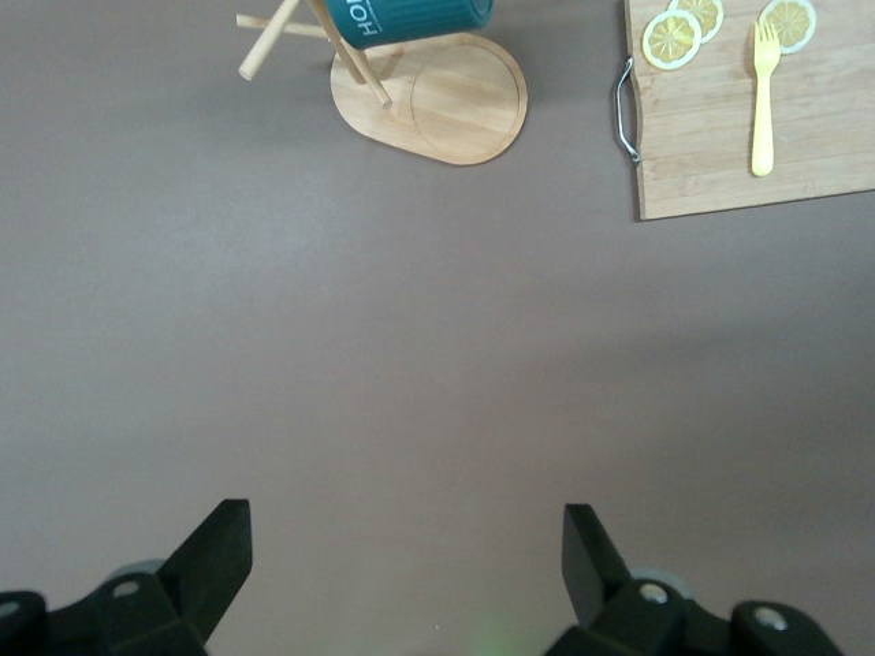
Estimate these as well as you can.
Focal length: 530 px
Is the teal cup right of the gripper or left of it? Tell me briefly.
The teal cup? left.

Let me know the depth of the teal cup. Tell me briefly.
It's about 351 millimeters away.

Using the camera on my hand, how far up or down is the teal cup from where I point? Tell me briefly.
Just 252 millimeters up.

